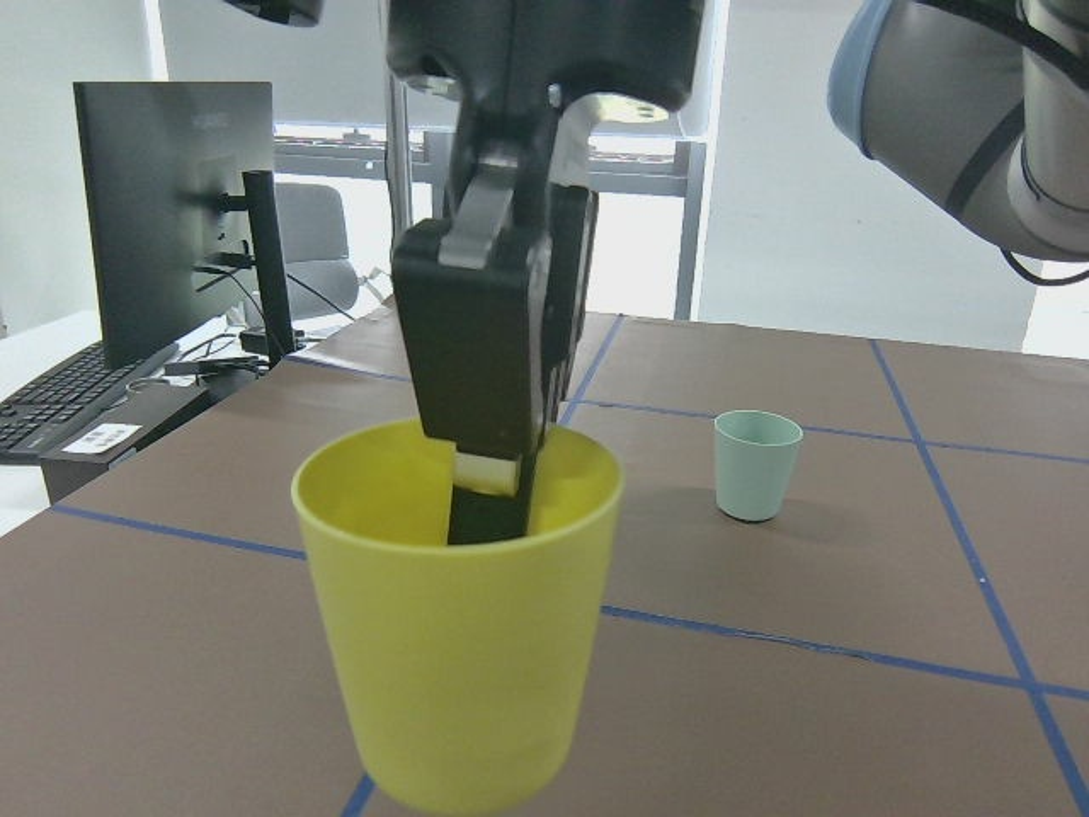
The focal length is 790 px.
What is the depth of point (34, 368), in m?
1.229
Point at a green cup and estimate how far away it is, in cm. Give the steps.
Pixel: (758, 443)
Edges: (758, 411), (758, 521)
Size in the image = 521 − 411 = 110 px
True size ≈ 10.5 cm
Depth = focal length × true size / size in the image = 790 × 10.5 / 110 = 75.4 cm
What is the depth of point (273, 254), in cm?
111.0
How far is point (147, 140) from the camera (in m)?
0.900
